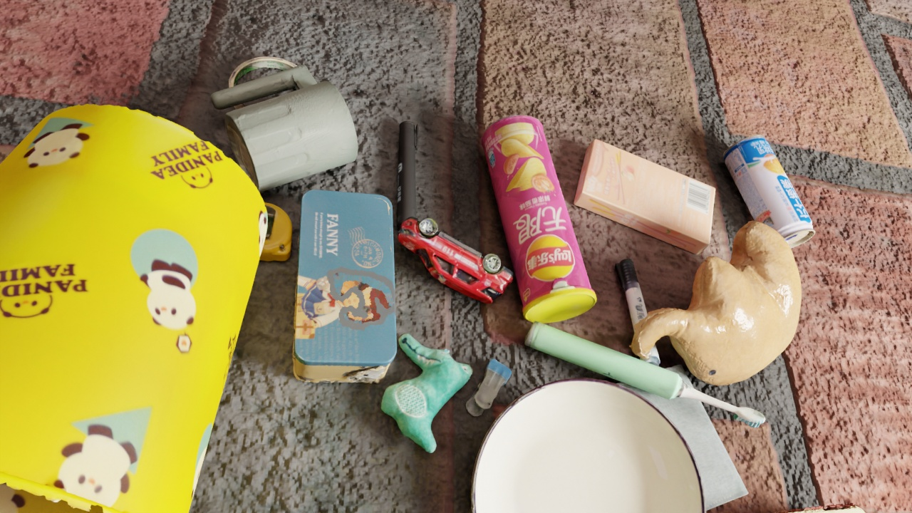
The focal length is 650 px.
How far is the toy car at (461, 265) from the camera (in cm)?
63.0
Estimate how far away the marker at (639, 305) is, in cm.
66.3
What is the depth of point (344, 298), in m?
0.561
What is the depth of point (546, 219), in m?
0.633
